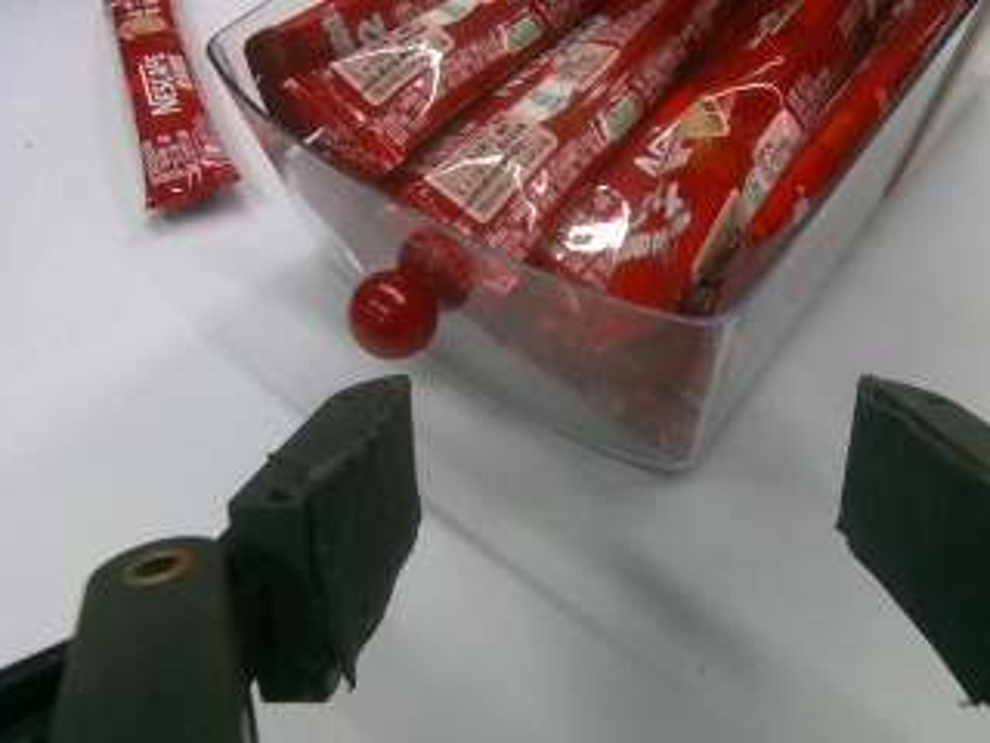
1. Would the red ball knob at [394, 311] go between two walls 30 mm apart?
Yep
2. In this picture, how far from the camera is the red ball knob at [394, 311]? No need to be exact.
Looks like 13 cm.
